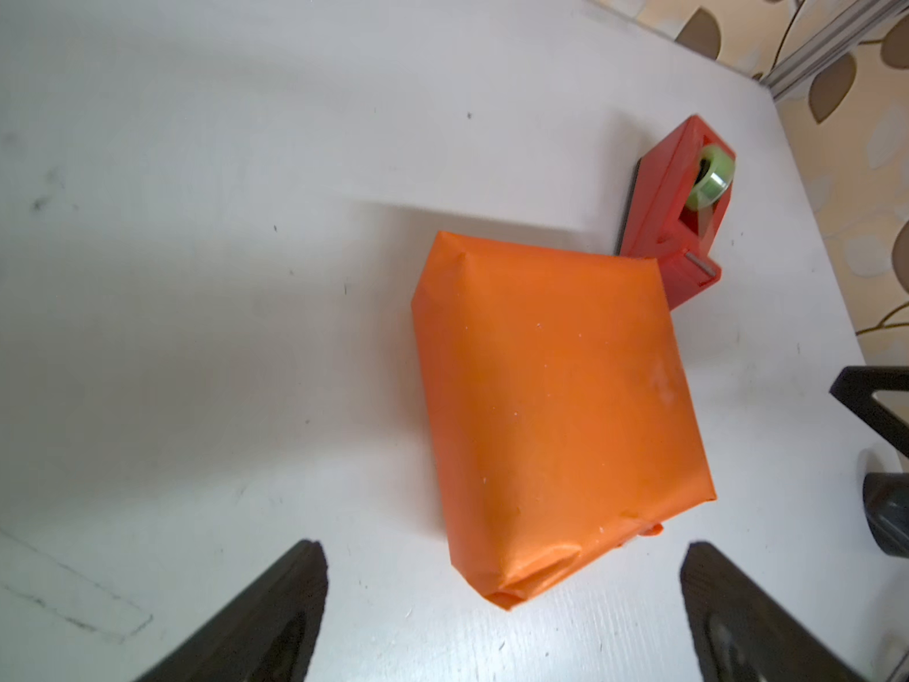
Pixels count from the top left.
Question: How far the fingers are from the red wedge-shaped plastic tape dispenser at <672, 203>? In m, please.
Answer: 0.30

